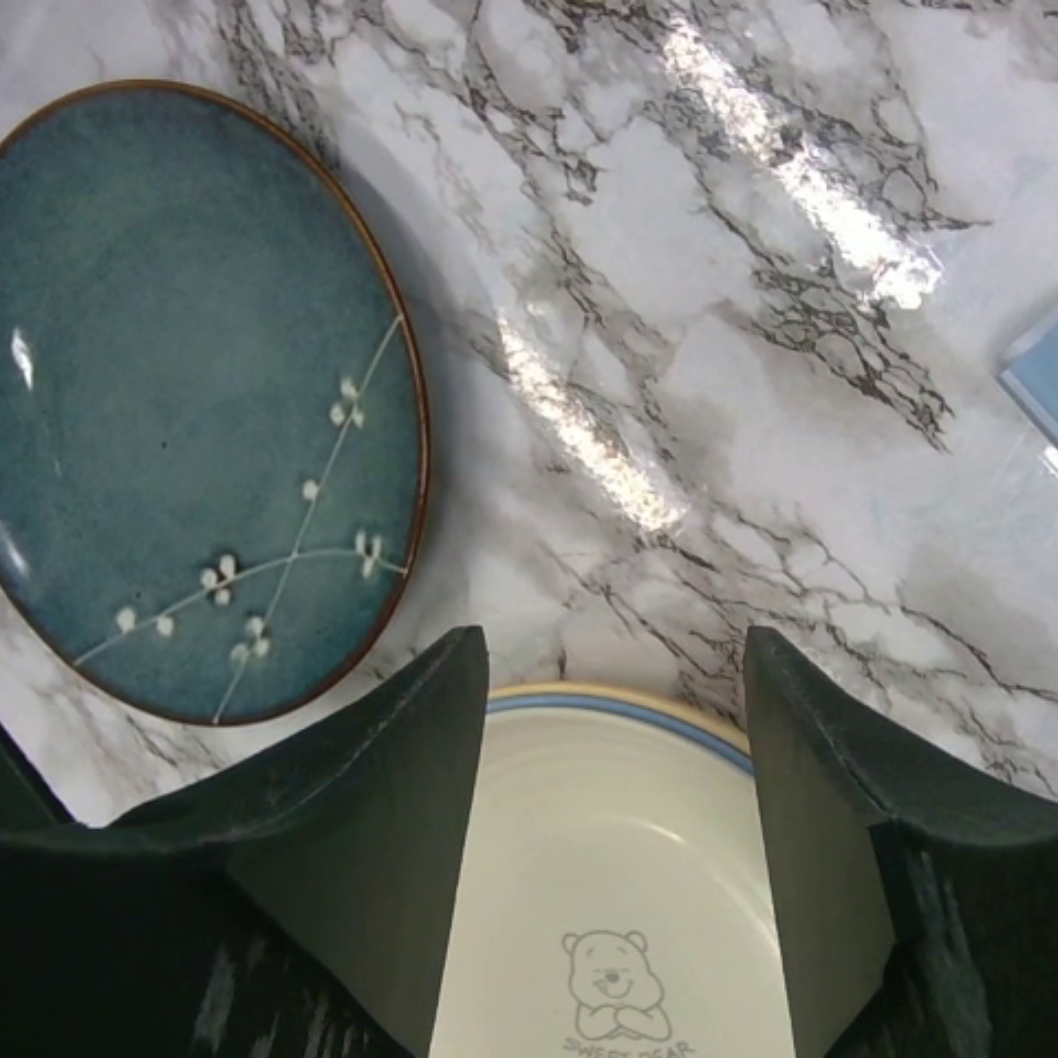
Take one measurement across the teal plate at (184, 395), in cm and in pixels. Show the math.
Actual span ~ 20.9 cm
Edges: (102, 87), (260, 718)
Apparent span = sqrt((260 - 102)**2 + (718 - 87)**2) = 650 px
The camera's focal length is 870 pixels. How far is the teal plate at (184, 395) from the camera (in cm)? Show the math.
Depth = focal length * actual span / apparent span = 870 * 20.9 / 650 = 28.0 cm
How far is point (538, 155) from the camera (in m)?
0.255
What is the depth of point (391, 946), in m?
0.095
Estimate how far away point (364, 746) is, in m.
0.093
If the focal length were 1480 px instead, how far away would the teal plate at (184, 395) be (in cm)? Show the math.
Depth = focal length * actual span / apparent span = 1480 * 20.9 / 650 = 47.6 cm
